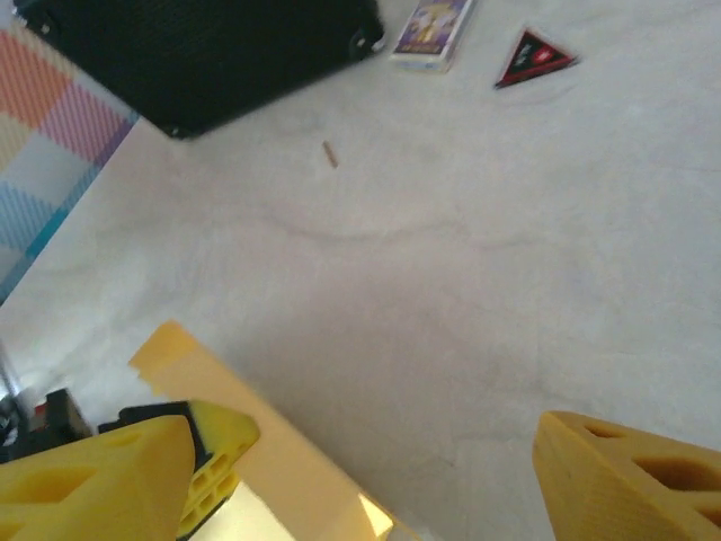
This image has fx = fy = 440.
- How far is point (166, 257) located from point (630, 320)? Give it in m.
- 0.464 m
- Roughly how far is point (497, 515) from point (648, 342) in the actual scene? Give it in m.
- 0.150 m
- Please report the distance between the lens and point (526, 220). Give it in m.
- 0.347 m
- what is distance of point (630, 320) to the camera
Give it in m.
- 0.293 m
